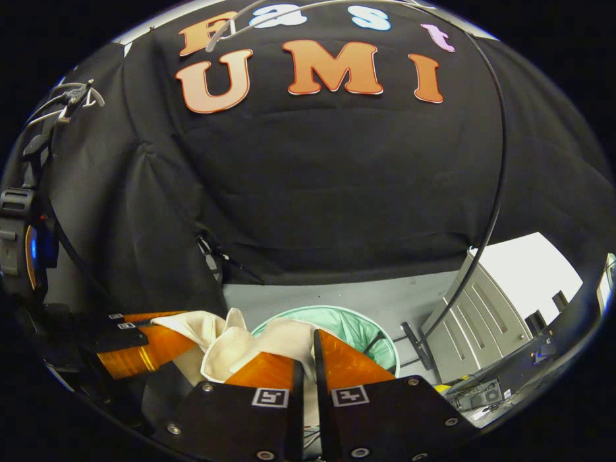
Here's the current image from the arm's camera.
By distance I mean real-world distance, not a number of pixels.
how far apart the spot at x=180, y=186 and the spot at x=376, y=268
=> approx. 112.8 cm
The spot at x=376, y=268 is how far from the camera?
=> approx. 114.8 cm
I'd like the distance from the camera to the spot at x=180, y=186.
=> approx. 80.6 cm
